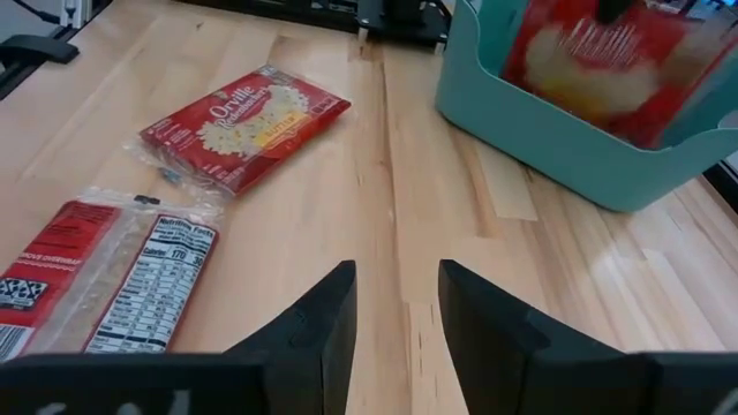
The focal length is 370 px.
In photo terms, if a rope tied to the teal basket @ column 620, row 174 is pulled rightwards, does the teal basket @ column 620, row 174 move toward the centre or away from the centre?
Away from the centre.
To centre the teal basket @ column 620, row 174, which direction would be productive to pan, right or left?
Right.
